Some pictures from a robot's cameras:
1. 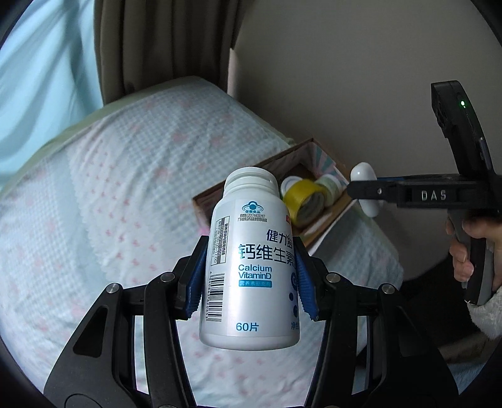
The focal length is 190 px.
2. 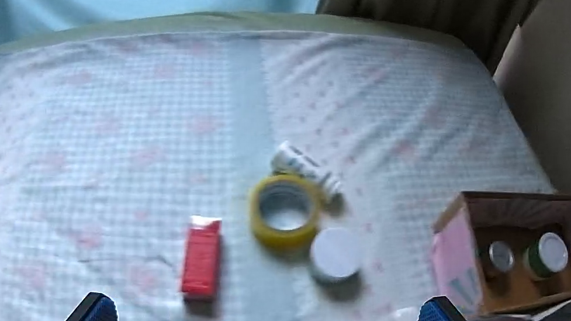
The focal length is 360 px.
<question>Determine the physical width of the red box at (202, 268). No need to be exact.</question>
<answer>5 centimetres, roughly.</answer>
